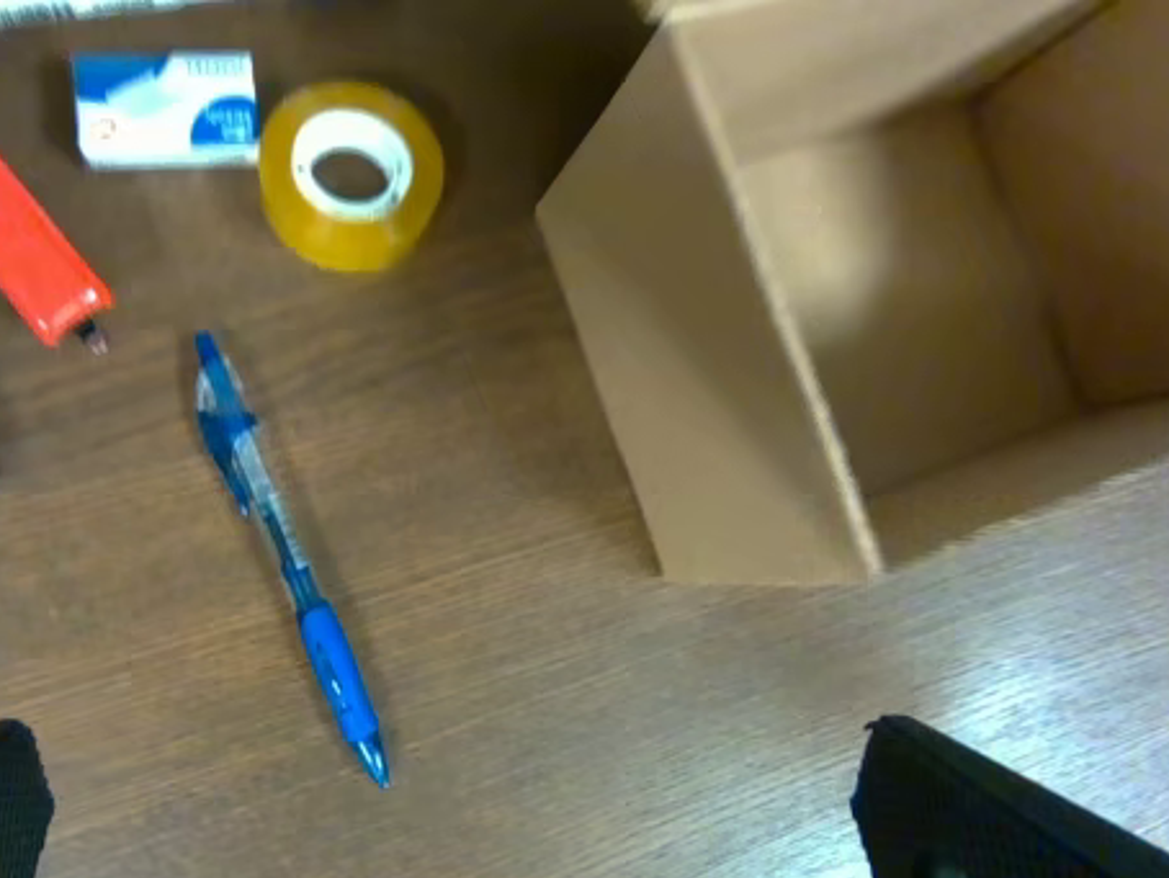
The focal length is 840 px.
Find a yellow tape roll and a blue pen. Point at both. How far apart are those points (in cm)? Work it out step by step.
Yellow tape roll: pixel (343, 233), depth ≈ 25.3 cm
Blue pen: pixel (222, 413), depth ≈ 24.8 cm
Difference across the image ≈ 6.5 cm
Depth difference = 25.3 - 24.8 = 0.5 cm
Total distance = sqrt(difference across the image^2 + depth difference^2) = sqrt(6.5^2 + 0.5^2) = 6.5 cm
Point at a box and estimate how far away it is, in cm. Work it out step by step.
Location: (166, 104)
Edges: (79, 112), (257, 107)
Apparent size = sqrt((257 - 79)^2 + (112 - 107)^2) = 178 px
Physical size ≈ 5.1 cm
Distance = focal length * physical size / apparent size = 840 * 5.1 / 178 = 24.1 cm
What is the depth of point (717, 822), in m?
0.275
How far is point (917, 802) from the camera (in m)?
0.084
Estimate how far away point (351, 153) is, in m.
0.270
